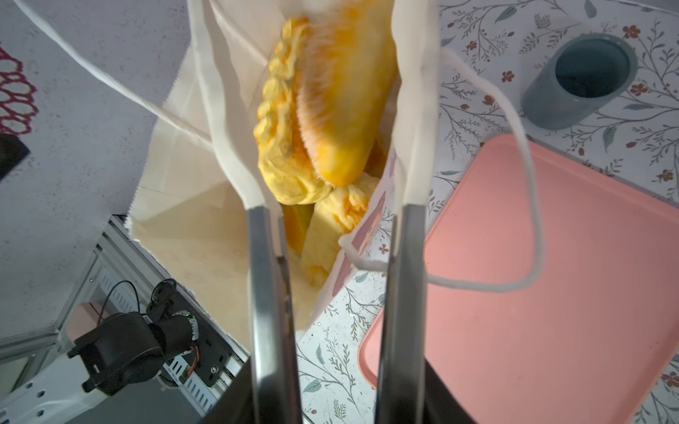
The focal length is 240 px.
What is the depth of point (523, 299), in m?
0.303
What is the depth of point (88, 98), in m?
0.414
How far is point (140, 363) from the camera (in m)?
0.317
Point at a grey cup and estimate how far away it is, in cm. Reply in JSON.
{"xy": [588, 72], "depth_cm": 28.5}
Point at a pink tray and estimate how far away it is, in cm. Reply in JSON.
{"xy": [562, 351], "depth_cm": 28.6}
